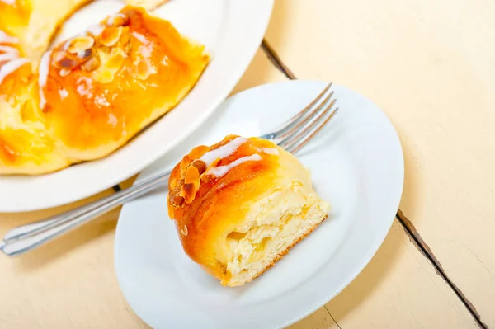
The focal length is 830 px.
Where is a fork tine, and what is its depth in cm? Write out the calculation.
Position in the image: (300, 114)
Endpoints: (277, 137), (331, 86)
Size in the image = √((331 − 277)² + (137 − 86)²) = 74 px
Physical size ≈ 4.2 cm
Distance from the camera = focal length × physical size ÷ size in the image = 830 × 4.2 ÷ 74 = 47.1 cm
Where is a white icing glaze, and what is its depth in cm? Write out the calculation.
Position in the image: (232, 165)
Endpoints: (205, 174), (259, 155)
Size in the image = √((259 − 205)² + (174 − 155)²) = 57 px
Physical size ≈ 2.9 cm
Distance from the camera = focal length × physical size ÷ size in the image = 830 × 2.9 ÷ 57 = 42.2 cm
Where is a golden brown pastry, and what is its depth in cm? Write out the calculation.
Position in the image: (242, 206)
Endpoints: (169, 214), (327, 203)
Size in the image = √((327 − 169)² + (214 − 203)²) = 158 px
Physical size ≈ 8.1 cm
Distance from the camera = focal length × physical size ÷ size in the image = 830 × 8.1 ÷ 158 = 42.6 cm
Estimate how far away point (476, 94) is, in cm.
48.2
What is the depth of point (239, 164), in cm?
41.8
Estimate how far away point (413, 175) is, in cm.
45.8
